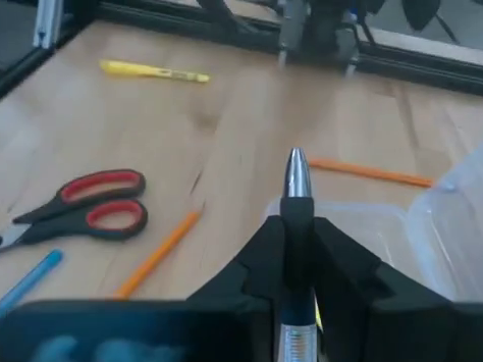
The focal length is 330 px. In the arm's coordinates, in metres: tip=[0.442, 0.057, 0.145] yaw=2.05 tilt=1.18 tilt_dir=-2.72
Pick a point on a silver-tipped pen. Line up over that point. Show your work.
Silver-tipped pen: pixel (297, 179)
Going straight down, the gripper lands at: (300, 241)
Error right in the image ~ -0.003 m
Error up in the image ~ 0.014 m
Image right, in the arm's axes = (cos(yaw), sin(yaw)) = (cos(2.05), sin(2.05)) = (-0.461, 0.887)
Image up, in the arm's axes = (-sin(yaw), cos(yaw)) = (-0.887, -0.461)
Move = error right * image right + error up * image up = -0.003 * (-0.461, 0.887) + 0.014 * (-0.887, -0.461) = (-0.011, -0.009) m
Goal = tip + move = (0.442, 0.057) + (-0.011, -0.009) = (0.431, 0.048) m
Distance to move = sqrt((-0.011)**2 + (-0.009)**2) = 0.014 m
Lined up before the move (within 0.02 m)? 0.014 < 0.02, so yes
